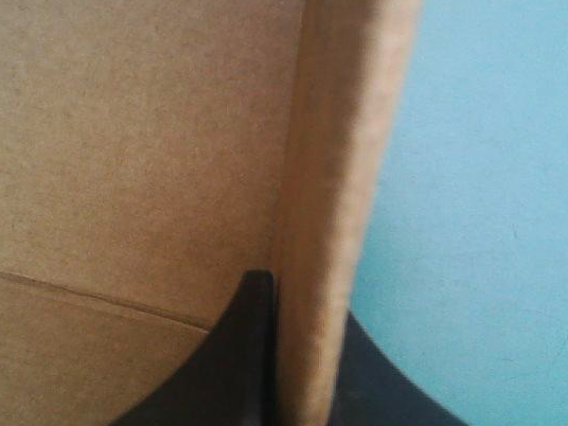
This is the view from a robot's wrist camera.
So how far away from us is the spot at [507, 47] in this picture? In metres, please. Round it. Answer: About 0.28 metres
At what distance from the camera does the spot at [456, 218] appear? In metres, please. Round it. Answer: About 0.28 metres
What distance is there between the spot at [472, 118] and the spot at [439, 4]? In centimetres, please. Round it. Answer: About 6 centimetres
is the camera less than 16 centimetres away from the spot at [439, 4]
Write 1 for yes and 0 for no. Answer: 0
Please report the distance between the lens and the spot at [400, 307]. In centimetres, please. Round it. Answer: About 29 centimetres
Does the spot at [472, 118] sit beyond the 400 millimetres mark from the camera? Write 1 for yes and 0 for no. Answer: 0
